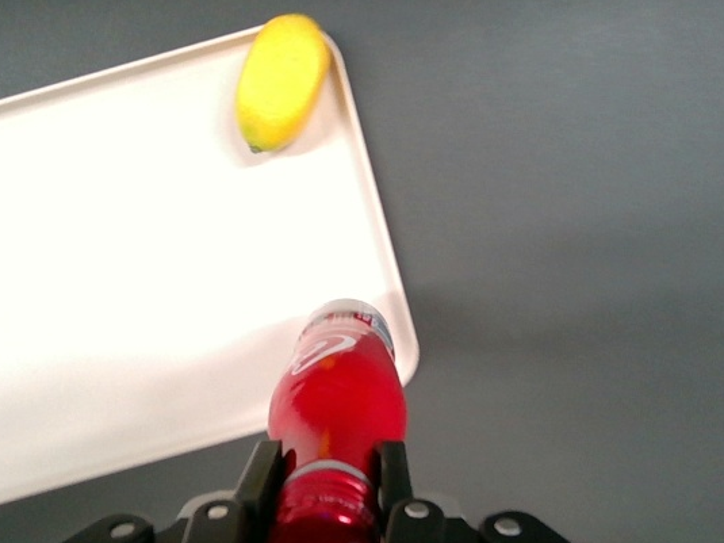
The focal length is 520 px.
The distance of the spot at pixel <504, 264> from the coke bottle at <336, 410> is about 27 centimetres.
Going straight from the spot at pixel <378, 115> to the spot at pixel <609, 69> covers 17 centimetres.
Of the spot at pixel <504, 264> and the coke bottle at <336, 410>, the one farther from the camera is the spot at pixel <504, 264>.
